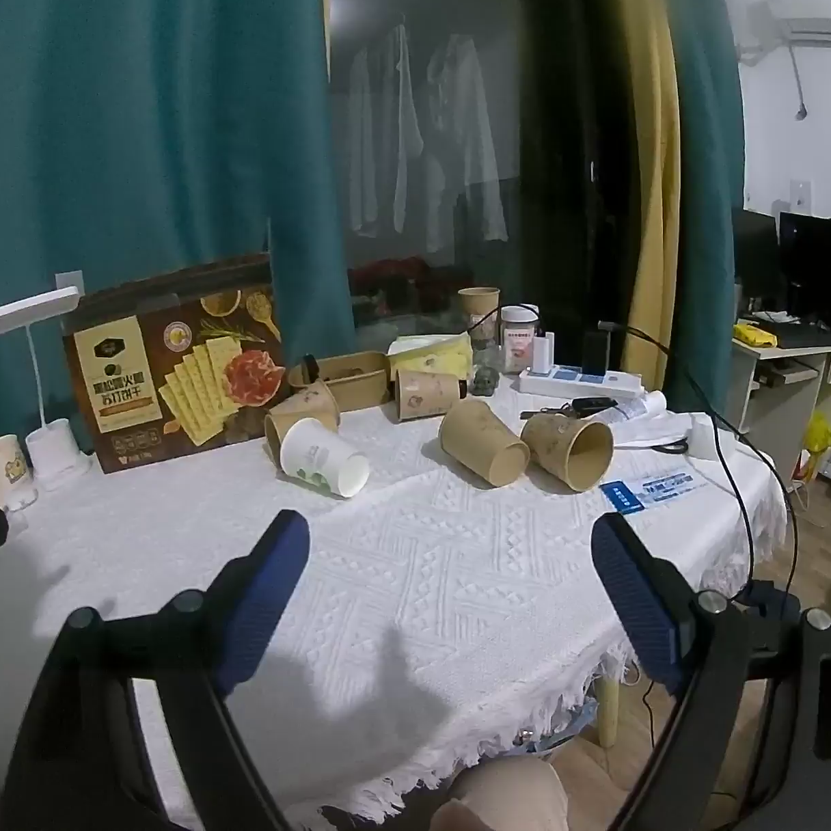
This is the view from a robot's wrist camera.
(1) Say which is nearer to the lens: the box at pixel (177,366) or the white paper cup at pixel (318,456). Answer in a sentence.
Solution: From the camera's viewpoint, the closer of the box at pixel (177,366) and the white paper cup at pixel (318,456) is the white paper cup.
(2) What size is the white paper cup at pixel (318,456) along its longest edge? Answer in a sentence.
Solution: The actual length of the white paper cup at pixel (318,456) is close to 10.1 cm.
